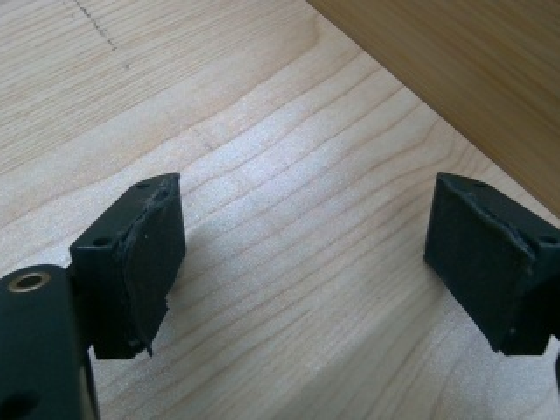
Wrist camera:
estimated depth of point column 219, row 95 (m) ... 0.127
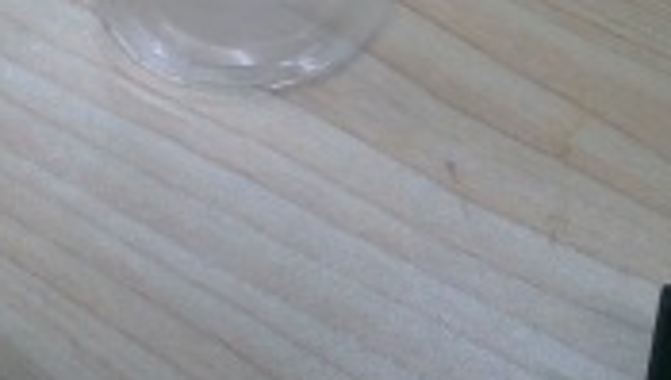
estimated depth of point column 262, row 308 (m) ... 0.109
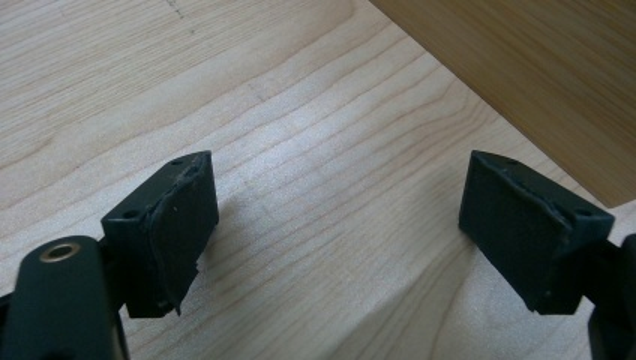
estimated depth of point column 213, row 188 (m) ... 0.088
